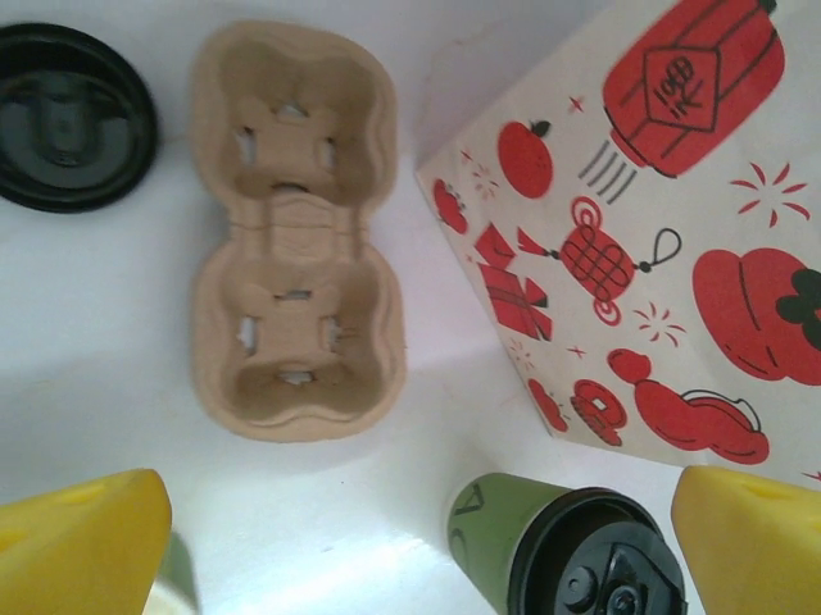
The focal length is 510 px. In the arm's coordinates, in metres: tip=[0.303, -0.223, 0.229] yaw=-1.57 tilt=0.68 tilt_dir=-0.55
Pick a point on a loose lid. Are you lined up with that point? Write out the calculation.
Loose lid: at (71, 115)
Where the gripper would land if it went straight down: (287, 416)
Gap right in the image ≈ -0.108 m
Gap up in the image ≈ 0.154 m
Image right, in the arm's axes = (cos(yaw), sin(yaw)) = (cos(-1.57), sin(-1.57)) = (0.001, -1.000)
Image up, in the arm's axes = (-sin(yaw), cos(yaw)) = (1.000, 0.001)
Move = gap right * image right + gap up * image up = -0.108 * (0.001, -1.000) + 0.154 * (1.000, 0.001) = (0.154, 0.108) m
Goal = tip + move = (0.303, -0.223) + (0.154, 0.108) = (0.457, -0.115) m
Length of the move = sqrt(0.154^2 + 0.108^2) = 0.188 m
Lined up (within 0.02 m)? 0.188 >= 0.02, so no
